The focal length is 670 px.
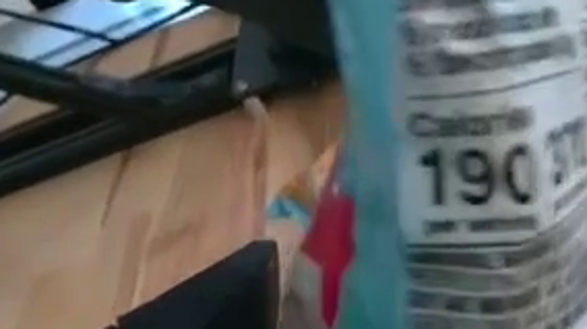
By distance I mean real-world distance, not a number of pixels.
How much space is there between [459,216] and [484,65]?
0.048 ft

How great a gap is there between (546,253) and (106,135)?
51.8 centimetres

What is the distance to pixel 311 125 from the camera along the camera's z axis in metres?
0.466

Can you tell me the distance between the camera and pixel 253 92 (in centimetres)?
49.5

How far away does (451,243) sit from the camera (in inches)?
2.50

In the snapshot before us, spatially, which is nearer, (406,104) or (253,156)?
(406,104)

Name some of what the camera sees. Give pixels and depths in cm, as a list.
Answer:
- packet (503, 147): 6.1 cm

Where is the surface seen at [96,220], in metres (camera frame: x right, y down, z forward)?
(-0.136, 0.039, 0.503)

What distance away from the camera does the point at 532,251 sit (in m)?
0.063

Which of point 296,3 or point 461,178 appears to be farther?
point 296,3

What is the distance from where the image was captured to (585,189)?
0.230ft

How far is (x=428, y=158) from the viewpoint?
62 millimetres

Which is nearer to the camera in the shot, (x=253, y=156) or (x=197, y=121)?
(x=253, y=156)

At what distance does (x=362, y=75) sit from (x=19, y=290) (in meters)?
0.471

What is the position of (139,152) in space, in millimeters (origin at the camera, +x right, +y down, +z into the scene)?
(-116, -10, 544)

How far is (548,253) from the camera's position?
65 mm

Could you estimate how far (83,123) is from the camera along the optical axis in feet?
1.928

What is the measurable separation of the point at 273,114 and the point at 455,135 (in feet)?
1.436
